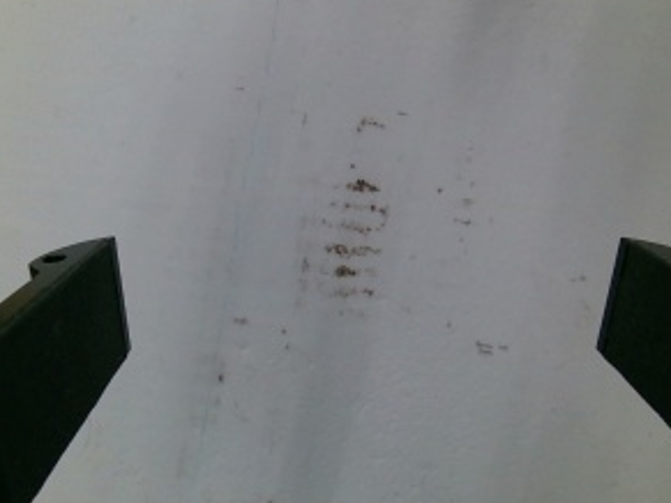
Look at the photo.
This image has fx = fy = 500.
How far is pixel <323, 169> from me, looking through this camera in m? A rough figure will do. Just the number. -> 0.26
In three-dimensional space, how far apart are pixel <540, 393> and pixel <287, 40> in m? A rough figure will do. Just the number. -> 0.23
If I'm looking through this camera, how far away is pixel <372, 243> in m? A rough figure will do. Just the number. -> 0.26
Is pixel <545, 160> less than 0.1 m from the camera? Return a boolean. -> false
